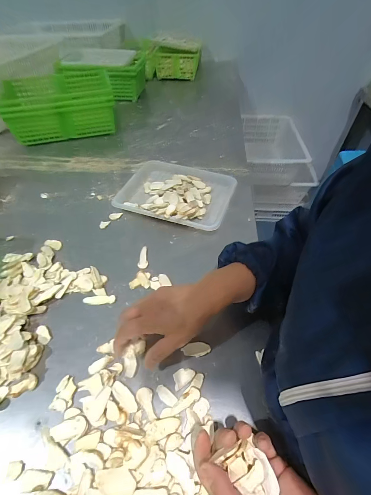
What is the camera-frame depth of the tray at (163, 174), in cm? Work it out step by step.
Edges: (125, 183), (227, 209)
True size across the view ≈ 26.3 cm
Size in pixels = √((227 − 125)² + (209 − 183)²) = 105 px
Focal length ≈ 250 px
Distance from the camera = focal length × true size ÷ size in pixels = 250 × 26.3 ÷ 105 = 62.6 cm
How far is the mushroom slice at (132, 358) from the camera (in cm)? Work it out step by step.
Edges: (142, 338), (126, 377)
True size across the view ≈ 6.5 cm
Size in pixels = √((142 − 126)² + (377 − 338)²) = 42 px
Distance from the camera = focal length × true size ÷ size in pixels = 250 × 6.5 ÷ 42 = 38.7 cm
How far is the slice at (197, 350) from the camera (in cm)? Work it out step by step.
Edges: (180, 350), (210, 346)
True size across the view ≈ 4.6 cm
Size in pixels = √((210 − 180)² + (350 − 346)²) = 30 px
Distance from the camera = focal length × true size ÷ size in pixels = 250 × 4.6 ÷ 30 = 38.3 cm
